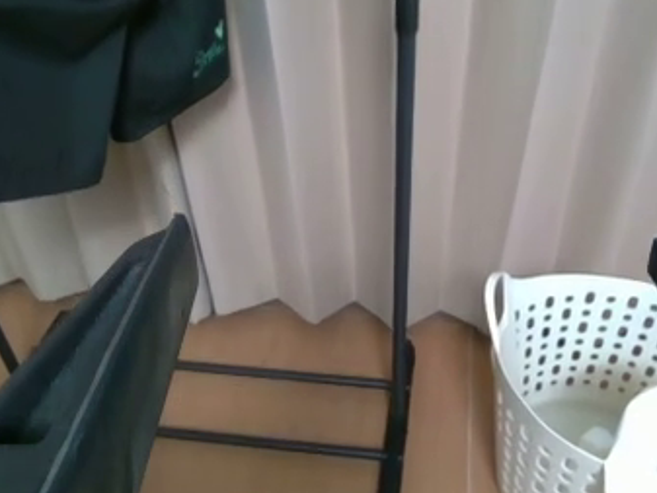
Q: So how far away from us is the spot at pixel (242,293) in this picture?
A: ~1.380 m
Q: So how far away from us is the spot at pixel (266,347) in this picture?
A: ~1.354 m
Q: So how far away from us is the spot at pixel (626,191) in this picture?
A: ~1.048 m
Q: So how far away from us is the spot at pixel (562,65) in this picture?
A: ~0.950 m
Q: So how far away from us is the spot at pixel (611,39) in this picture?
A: ~0.920 m
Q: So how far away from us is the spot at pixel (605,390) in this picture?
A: ~1.122 m
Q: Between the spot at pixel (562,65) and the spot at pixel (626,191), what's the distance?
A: ~0.261 m
